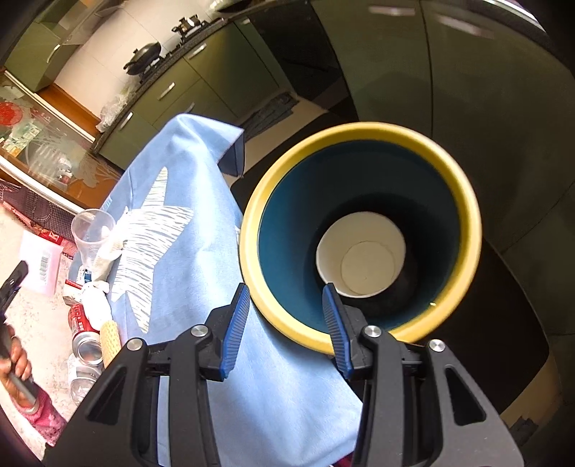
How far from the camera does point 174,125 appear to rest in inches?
12.12

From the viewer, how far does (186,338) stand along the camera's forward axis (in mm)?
69

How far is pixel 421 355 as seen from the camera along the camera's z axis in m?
0.064

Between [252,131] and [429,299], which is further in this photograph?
[252,131]

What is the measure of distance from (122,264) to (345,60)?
0.851 meters

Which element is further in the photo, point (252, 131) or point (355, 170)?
point (252, 131)

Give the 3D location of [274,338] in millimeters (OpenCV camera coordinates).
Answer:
(-10, 93, 181)

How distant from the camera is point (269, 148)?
1.291 meters

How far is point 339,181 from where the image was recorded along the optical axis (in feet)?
0.902

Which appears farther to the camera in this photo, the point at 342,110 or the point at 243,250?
the point at 342,110

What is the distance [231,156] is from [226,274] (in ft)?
1.216

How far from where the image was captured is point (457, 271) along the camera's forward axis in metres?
0.129

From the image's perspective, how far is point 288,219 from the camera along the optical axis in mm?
284

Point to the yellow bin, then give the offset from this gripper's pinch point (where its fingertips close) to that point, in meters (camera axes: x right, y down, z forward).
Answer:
(291, 251), offset (0.008, -0.013, 0.176)

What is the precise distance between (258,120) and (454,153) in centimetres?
134.5

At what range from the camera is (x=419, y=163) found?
19.0 cm

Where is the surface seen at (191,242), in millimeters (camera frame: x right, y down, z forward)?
(-90, 8, 198)

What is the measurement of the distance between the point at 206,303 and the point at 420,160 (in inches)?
9.47
